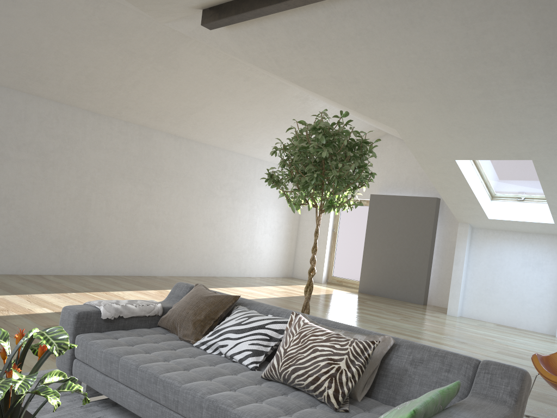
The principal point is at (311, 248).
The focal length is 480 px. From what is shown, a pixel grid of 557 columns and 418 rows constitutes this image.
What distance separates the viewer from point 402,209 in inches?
410

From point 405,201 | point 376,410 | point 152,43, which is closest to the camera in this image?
point 376,410

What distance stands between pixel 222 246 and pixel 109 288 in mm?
3667

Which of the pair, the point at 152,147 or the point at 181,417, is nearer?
the point at 181,417

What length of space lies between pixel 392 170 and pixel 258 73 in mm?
4252

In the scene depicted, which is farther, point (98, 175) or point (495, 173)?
point (98, 175)

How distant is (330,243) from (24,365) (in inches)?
359

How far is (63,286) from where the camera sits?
6.92 m

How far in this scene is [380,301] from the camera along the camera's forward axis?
31.8 feet

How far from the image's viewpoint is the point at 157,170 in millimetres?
9199

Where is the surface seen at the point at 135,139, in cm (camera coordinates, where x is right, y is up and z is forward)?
(-320, 199, 878)

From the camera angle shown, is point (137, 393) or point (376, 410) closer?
point (376, 410)

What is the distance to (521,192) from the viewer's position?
26.0 feet

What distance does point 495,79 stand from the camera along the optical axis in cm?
520

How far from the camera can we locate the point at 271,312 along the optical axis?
3.00m

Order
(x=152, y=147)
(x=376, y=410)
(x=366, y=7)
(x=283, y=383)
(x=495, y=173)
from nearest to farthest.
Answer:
(x=376, y=410) → (x=283, y=383) → (x=366, y=7) → (x=495, y=173) → (x=152, y=147)

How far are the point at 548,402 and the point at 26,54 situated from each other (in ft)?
24.4

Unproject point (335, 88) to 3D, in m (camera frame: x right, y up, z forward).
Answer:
(0.32, 2.11, 6.37)

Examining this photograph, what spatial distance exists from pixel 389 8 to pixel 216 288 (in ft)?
18.4

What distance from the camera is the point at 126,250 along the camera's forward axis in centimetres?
888

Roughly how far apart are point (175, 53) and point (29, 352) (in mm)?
4914

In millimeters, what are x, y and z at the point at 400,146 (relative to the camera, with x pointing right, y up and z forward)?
(1988, 2308, 10887)

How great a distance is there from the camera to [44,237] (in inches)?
305
